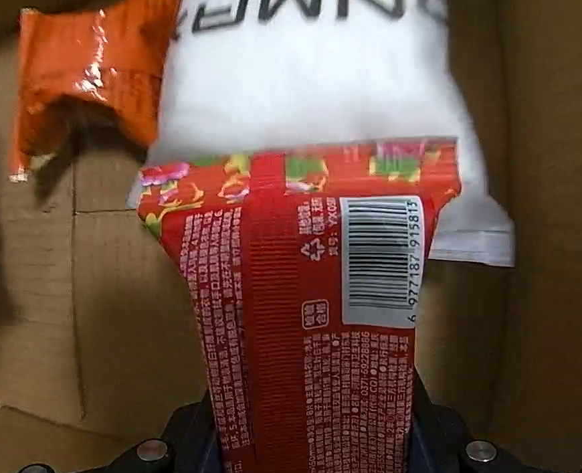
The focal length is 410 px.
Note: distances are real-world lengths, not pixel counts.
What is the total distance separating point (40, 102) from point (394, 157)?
0.14m

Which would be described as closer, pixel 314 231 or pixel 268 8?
pixel 314 231

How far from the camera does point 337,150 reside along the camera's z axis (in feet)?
0.32

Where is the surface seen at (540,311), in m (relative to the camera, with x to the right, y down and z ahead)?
(0.080, 0.023, 0.113)

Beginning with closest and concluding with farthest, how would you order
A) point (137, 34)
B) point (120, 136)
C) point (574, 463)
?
point (574, 463) < point (137, 34) < point (120, 136)

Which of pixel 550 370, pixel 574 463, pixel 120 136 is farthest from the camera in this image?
pixel 120 136

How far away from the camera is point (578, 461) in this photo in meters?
0.08

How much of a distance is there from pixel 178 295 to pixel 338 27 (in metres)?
0.12

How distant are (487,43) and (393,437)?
145mm

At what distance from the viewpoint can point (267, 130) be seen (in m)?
0.10

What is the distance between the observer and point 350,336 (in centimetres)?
8.1

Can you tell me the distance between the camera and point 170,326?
173 mm

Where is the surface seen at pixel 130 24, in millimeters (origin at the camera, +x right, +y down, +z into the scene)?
(-63, -83, 137)

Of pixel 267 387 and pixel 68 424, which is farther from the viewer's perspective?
pixel 68 424

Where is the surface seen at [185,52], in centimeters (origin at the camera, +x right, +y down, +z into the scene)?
(-3.0, -5.3, 10.7)

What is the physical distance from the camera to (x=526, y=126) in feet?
0.40

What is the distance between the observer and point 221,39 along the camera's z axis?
0.10 metres

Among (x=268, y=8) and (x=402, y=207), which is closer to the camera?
(x=402, y=207)

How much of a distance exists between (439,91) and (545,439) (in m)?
0.11

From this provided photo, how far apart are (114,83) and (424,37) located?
0.11 m

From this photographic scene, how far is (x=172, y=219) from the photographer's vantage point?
8.9 centimetres

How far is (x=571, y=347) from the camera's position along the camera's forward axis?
0.09 metres

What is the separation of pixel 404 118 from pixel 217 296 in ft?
0.20
